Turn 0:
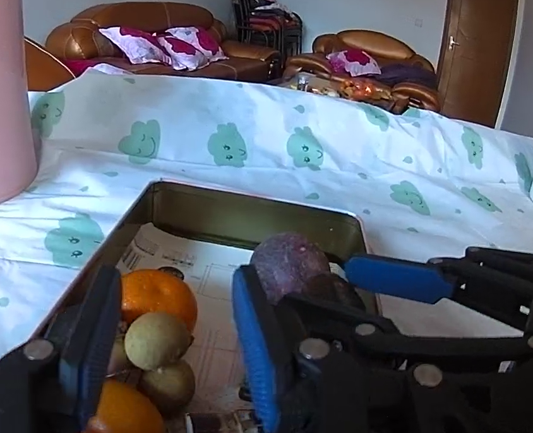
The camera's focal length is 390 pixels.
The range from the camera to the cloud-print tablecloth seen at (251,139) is 439 mm.
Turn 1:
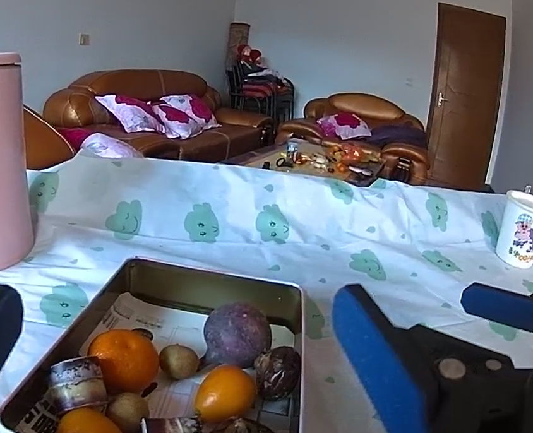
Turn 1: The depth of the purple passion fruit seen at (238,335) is 253 mm.
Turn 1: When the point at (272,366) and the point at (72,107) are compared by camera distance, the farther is the point at (72,107).
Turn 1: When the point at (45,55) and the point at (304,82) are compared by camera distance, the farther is the point at (304,82).
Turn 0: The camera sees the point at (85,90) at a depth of 386 mm.
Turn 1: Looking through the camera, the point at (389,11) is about 3929 mm away.
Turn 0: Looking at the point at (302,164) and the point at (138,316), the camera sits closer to the point at (138,316).
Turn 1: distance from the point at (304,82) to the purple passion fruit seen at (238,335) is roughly 4596 mm
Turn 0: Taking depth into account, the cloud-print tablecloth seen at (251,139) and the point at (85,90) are 200 mm apart.
